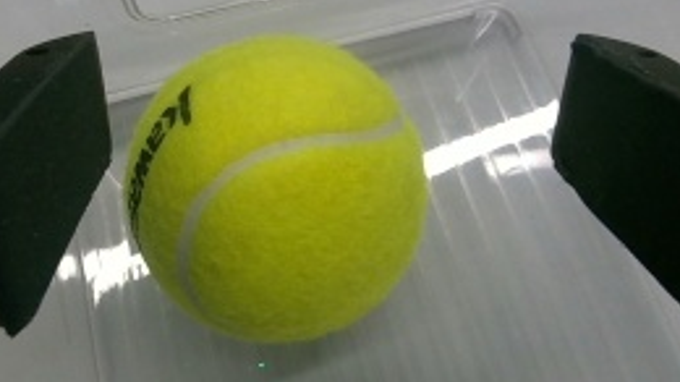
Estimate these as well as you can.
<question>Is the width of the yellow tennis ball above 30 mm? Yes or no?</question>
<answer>yes</answer>
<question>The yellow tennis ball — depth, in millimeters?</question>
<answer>103 mm</answer>
